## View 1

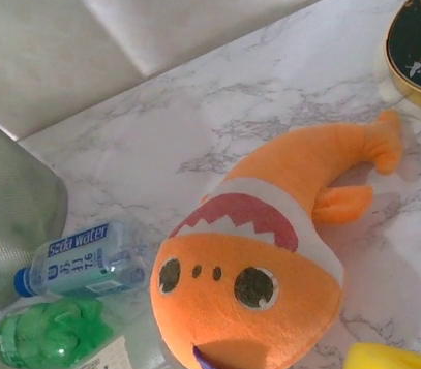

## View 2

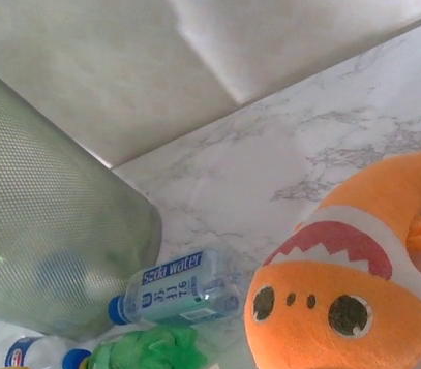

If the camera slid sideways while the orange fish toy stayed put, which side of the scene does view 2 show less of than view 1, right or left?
right
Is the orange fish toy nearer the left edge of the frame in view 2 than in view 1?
no
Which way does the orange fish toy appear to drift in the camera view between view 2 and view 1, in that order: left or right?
left
